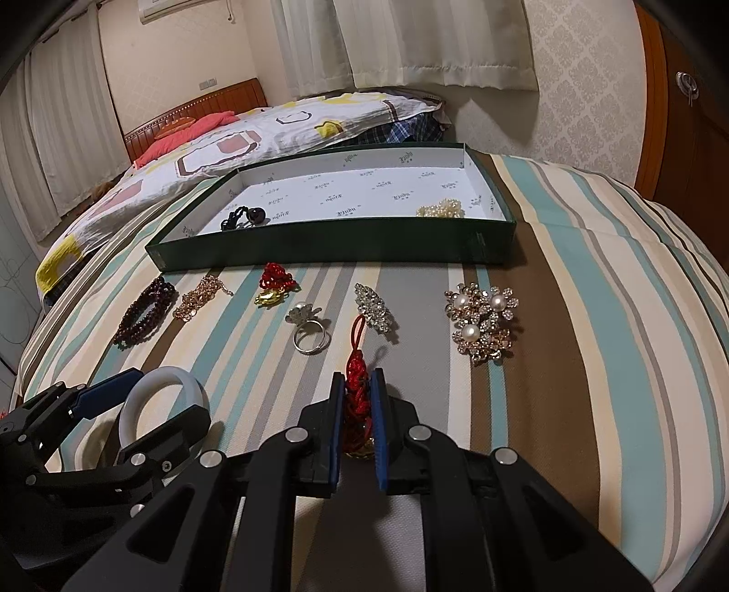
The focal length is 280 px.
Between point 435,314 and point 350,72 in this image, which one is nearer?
point 435,314

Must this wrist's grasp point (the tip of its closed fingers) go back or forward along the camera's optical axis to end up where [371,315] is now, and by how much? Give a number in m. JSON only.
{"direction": "forward", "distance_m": 0.025}

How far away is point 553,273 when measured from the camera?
0.160 meters

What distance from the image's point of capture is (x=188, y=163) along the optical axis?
0.617 metres

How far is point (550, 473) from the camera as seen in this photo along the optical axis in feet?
0.271

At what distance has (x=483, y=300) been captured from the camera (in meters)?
0.138

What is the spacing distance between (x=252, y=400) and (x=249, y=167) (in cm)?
35.9

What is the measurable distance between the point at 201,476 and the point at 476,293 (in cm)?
14.8

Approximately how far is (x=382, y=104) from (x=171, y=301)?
89.9 cm

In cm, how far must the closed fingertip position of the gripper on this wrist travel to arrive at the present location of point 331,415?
4.0

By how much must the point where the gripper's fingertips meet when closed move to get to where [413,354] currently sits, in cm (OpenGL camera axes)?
(2.8, 1.5, -1.0)

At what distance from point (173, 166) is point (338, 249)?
0.781 m

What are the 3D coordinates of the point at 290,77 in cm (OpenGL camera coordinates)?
(-42.0, 149.1, -127.3)

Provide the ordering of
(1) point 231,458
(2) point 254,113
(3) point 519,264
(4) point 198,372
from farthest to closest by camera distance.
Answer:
(2) point 254,113 > (3) point 519,264 > (4) point 198,372 > (1) point 231,458

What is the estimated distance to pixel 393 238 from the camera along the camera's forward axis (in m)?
0.177

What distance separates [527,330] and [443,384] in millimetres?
60

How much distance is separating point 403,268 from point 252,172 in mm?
311

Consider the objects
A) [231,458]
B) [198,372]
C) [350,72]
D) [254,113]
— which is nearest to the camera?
[231,458]

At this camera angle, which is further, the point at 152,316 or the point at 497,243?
the point at 152,316

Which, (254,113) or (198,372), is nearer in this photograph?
(198,372)

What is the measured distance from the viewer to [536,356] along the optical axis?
0.123 m

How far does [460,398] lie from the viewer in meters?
0.118

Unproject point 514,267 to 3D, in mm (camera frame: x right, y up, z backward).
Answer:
(109, 31, -170)

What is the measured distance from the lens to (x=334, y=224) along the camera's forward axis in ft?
0.576

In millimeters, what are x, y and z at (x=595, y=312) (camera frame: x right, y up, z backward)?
(154, 0, -132)

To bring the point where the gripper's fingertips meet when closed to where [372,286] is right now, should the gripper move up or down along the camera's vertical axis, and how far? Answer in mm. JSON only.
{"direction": "up", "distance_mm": 53}

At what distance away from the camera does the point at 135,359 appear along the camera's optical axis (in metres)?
0.165
